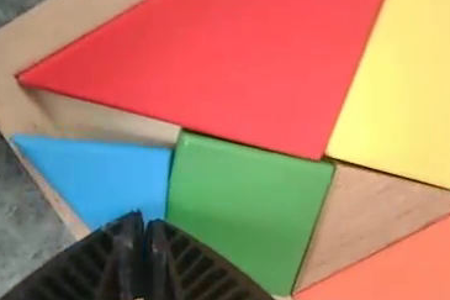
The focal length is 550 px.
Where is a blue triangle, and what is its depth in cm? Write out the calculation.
Position in the image: (101, 173)
Edge pixels: (86, 225), (93, 141)
Apparent span = √((93 - 86)² + (225 - 141)²) = 84 px
True span ≈ 1.9 cm
Depth = focal length × true span / apparent span = 550 × 1.9 / 84 = 12.4 cm
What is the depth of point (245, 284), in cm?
10.2
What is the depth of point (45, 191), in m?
0.12
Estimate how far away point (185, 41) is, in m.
0.11
